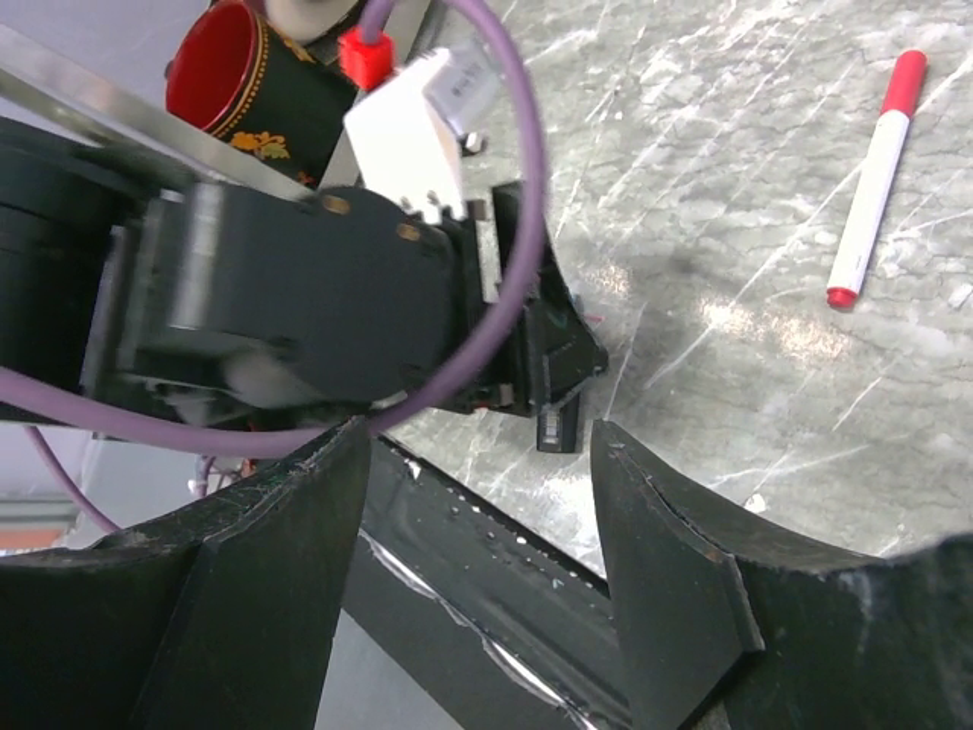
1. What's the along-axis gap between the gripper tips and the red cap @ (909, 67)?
about 0.201 m
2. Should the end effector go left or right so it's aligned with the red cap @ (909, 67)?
right
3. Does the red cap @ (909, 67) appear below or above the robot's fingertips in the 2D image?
above
